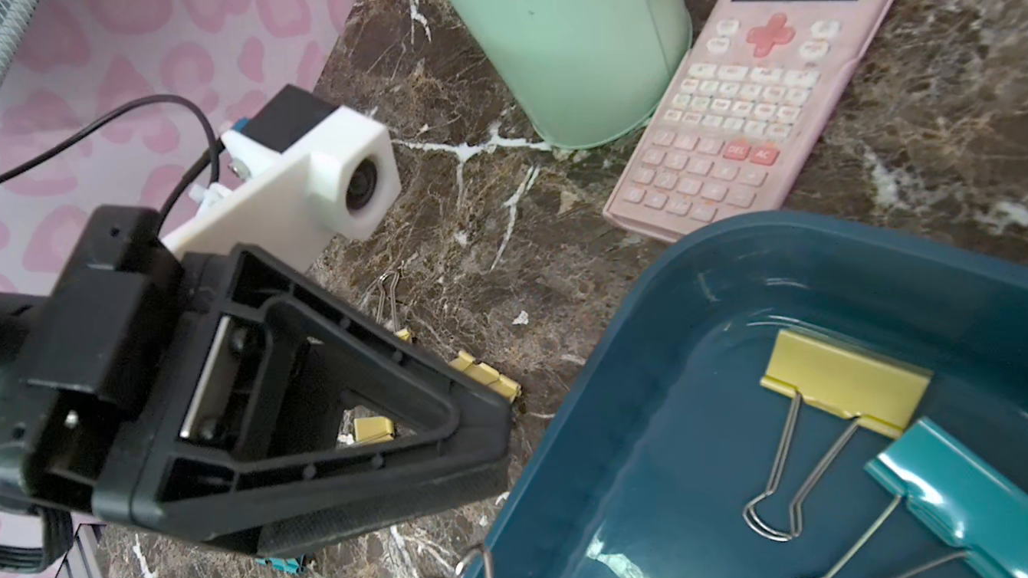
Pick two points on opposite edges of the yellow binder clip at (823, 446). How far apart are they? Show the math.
Actual span ≈ 7.6 cm
Opposite edges: (794, 538), (855, 348)
Span in pixels = sqrt((855 - 794)^2 + (538 - 348)^2) = 200 px
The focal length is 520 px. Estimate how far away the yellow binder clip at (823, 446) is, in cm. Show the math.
Distance = focal length * actual span / span in pixels = 520 * 7.6 / 200 = 19.8 cm
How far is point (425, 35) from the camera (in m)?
0.458
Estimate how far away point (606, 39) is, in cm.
25.8
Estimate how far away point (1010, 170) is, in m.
0.205
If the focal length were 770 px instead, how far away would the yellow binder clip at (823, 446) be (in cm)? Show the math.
Distance = focal length * actual span / span in pixels = 770 * 7.6 / 200 = 29.3 cm
